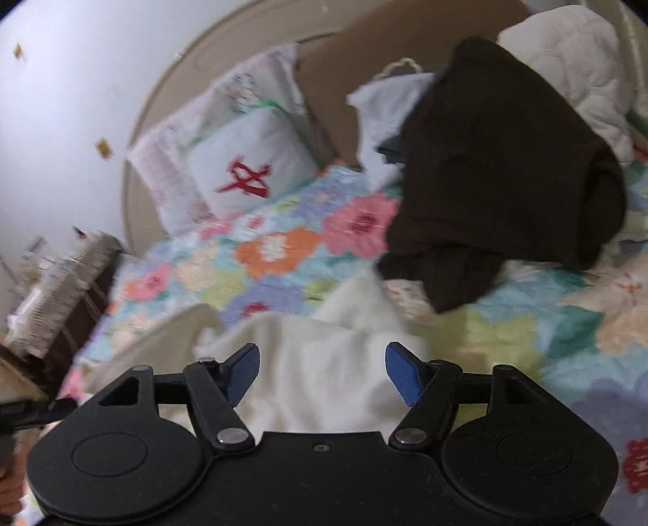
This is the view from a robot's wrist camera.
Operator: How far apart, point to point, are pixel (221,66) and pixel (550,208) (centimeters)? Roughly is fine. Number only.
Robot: 85
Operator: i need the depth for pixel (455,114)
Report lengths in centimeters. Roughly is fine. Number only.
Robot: 31
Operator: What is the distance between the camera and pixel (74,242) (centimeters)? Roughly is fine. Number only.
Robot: 119
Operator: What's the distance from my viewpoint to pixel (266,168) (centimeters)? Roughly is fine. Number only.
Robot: 69
